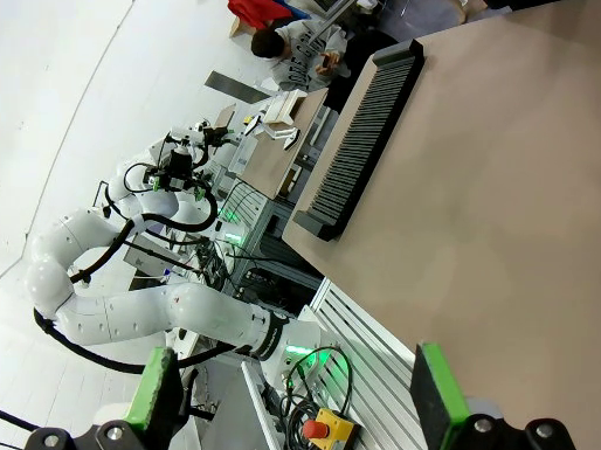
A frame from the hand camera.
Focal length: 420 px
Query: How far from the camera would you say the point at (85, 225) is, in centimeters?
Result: It's 91.8 centimeters away.
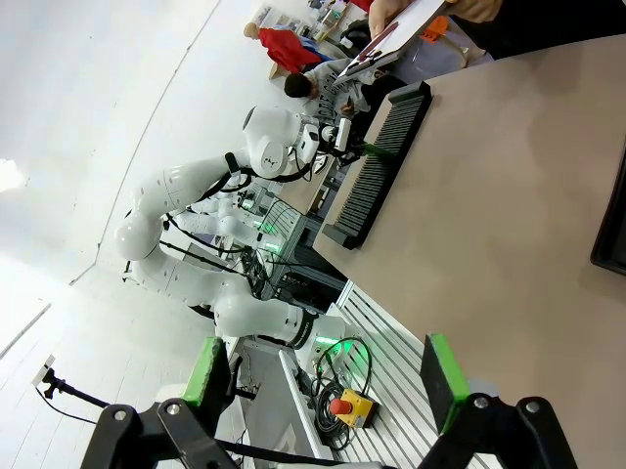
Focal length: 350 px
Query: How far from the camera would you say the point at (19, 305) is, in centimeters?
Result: It's 276.2 centimeters away.
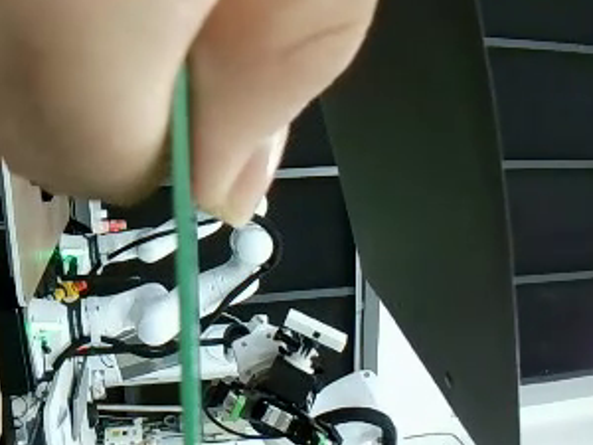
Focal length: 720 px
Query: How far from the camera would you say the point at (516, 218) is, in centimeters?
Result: It's 537.5 centimeters away.
